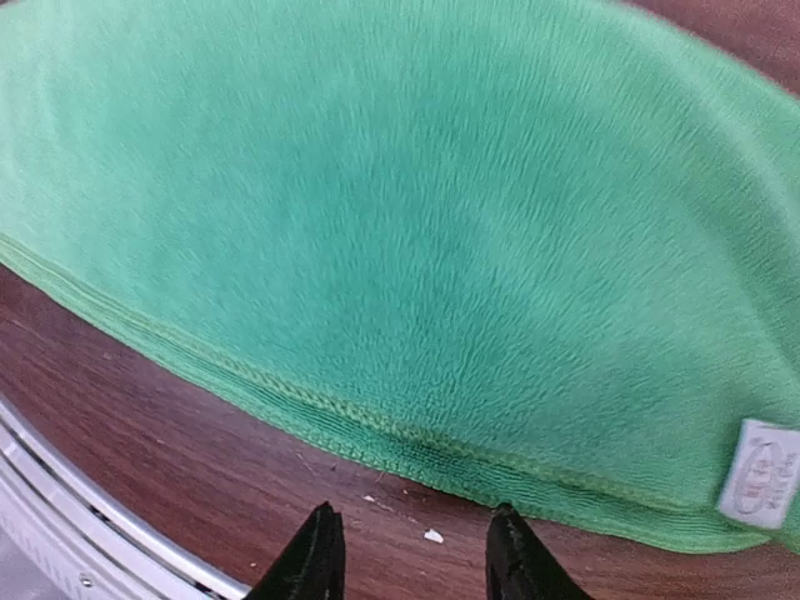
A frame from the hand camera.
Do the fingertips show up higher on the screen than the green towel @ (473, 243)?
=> no
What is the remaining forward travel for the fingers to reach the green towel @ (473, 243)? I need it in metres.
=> 0.051
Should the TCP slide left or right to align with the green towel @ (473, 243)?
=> right
